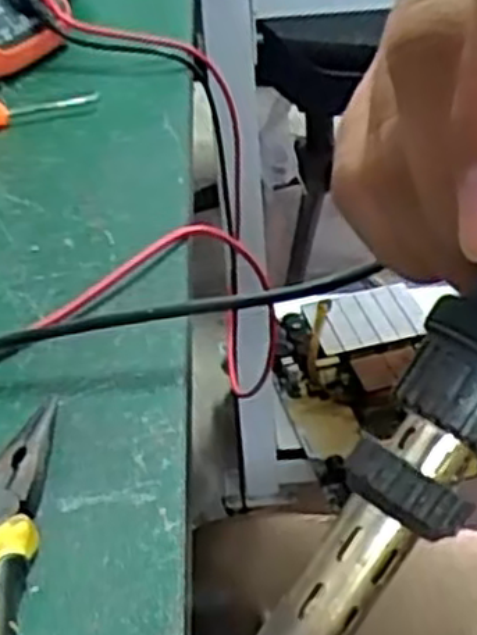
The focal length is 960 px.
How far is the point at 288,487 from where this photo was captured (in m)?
1.16

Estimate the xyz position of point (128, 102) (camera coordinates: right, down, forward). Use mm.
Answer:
(-61, -118, 554)

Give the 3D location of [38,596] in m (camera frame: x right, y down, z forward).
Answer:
(-0.062, 0.086, 0.289)

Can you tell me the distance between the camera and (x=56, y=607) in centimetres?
28.4

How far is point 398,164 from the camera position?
16.2 cm

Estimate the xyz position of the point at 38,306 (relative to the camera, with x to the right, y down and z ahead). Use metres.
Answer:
(-0.083, -0.004, 0.405)

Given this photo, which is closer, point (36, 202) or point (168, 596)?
point (168, 596)

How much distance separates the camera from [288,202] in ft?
5.49

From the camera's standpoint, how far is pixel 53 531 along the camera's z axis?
0.31 meters

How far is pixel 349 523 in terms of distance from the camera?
0.14 meters

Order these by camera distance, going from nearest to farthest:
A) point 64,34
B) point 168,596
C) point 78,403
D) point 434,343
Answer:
1. point 434,343
2. point 168,596
3. point 78,403
4. point 64,34

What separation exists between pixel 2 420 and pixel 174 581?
0.340 feet

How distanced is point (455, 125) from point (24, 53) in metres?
0.49

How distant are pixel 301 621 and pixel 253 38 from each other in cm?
74.0

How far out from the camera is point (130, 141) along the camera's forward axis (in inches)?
20.31

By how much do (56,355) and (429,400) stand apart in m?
0.26

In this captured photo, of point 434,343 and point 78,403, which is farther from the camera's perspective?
point 78,403

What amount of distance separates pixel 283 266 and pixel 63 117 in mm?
1267

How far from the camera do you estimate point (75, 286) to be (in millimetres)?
417

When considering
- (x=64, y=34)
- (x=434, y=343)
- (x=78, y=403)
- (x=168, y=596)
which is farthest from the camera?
(x=64, y=34)

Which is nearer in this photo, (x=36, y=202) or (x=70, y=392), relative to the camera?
(x=70, y=392)

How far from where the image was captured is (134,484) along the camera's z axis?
32.3 centimetres

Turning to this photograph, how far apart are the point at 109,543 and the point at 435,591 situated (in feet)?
0.86
